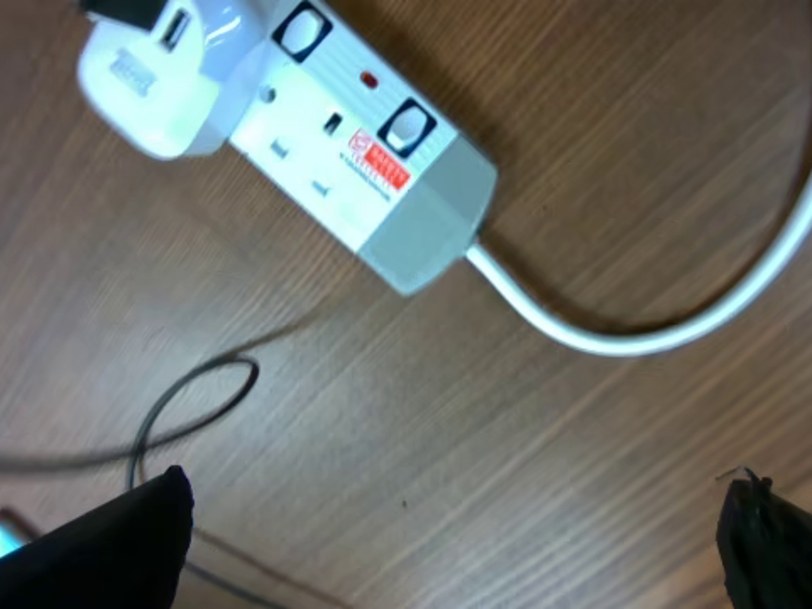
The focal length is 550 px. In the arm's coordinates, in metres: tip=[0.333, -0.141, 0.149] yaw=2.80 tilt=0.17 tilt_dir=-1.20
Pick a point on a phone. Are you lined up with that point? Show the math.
Phone: at (5, 533)
Spot straight below the gripper: (498, 280)
Offset right in the image ≈ -0.303 m
Offset up in the image ≈ -0.179 m
Image right, in the arm's axes = (cos(yaw), sin(yaw)) = (cos(2.80), sin(2.80)) = (-0.942, 0.335)
Image up, in the arm's axes = (-sin(yaw), cos(yaw)) = (-0.335, -0.942)
Move = offset right × image right + offset up × image up = -0.303 × (-0.942, 0.335) + (-0.179) × (-0.335, -0.942) = (0.345, 0.067) m
New position = tip + move = (0.333, -0.141) + (0.345, 0.067) = (0.678, -0.074) m
Length of the move = √(0.345² + 0.067²) = 0.351 m
Lined up (within 0.02 m)? 0.351 ≥ 0.02, so no
